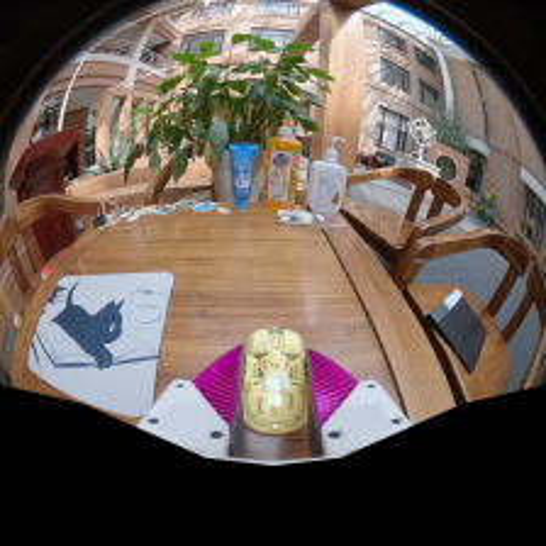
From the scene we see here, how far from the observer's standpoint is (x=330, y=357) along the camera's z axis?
0.203 m

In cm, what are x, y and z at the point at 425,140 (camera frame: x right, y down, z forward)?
(415.6, -361.4, 373.4)

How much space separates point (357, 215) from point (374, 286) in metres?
0.823

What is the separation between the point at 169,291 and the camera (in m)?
0.257

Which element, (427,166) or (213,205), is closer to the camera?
(213,205)

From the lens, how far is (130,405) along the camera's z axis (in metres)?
0.129

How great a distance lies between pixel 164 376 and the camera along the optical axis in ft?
0.545

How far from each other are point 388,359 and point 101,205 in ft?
3.075

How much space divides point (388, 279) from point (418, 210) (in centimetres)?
115.6

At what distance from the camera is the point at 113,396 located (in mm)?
130

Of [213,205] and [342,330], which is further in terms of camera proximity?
[213,205]

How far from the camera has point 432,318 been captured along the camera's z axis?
44.3 centimetres

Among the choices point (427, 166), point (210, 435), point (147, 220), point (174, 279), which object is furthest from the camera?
point (427, 166)

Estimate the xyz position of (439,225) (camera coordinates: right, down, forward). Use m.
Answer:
(0.681, -0.192, 0.653)

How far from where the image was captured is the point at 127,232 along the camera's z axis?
380mm

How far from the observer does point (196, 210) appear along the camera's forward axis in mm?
479

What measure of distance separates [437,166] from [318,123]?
532.6 cm

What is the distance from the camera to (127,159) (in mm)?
710

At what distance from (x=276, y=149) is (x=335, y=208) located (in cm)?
20.3

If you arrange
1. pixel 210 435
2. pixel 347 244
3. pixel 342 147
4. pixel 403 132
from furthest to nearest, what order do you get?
pixel 403 132
pixel 342 147
pixel 347 244
pixel 210 435

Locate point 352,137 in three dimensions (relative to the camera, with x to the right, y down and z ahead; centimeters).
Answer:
(58.7, -100.3, 127.4)

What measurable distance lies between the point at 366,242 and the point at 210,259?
2.702 ft

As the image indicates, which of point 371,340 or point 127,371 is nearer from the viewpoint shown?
point 127,371
